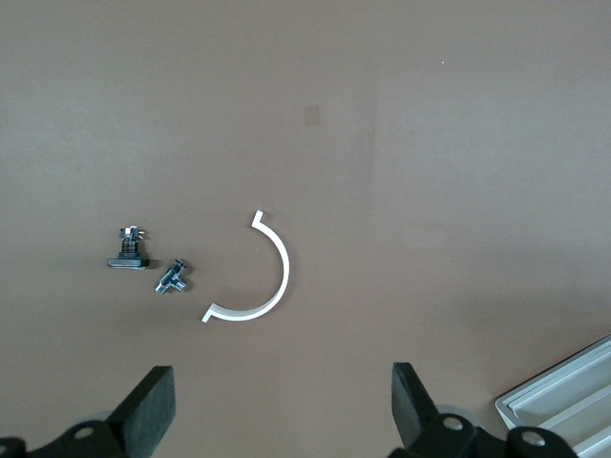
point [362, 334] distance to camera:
23.7 in
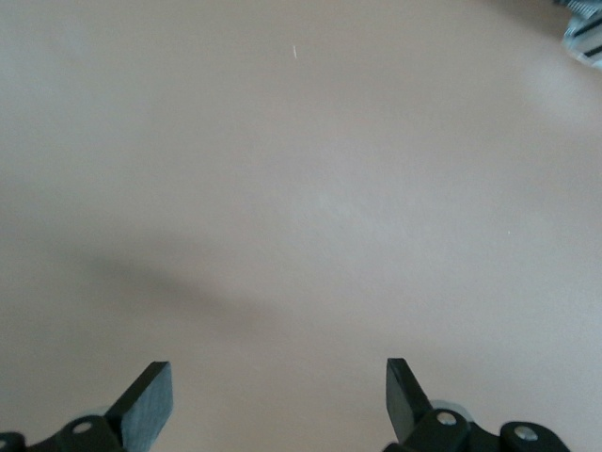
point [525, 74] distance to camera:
16.5 in
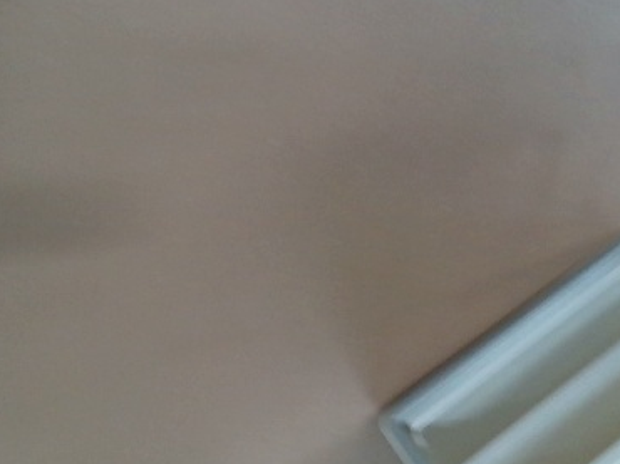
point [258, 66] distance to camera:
14.4 in
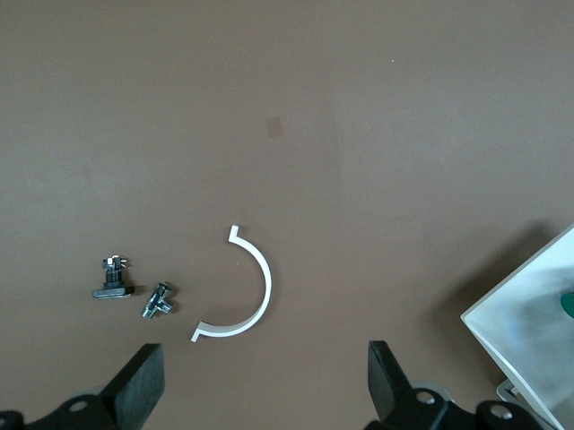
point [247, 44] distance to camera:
21.3 in
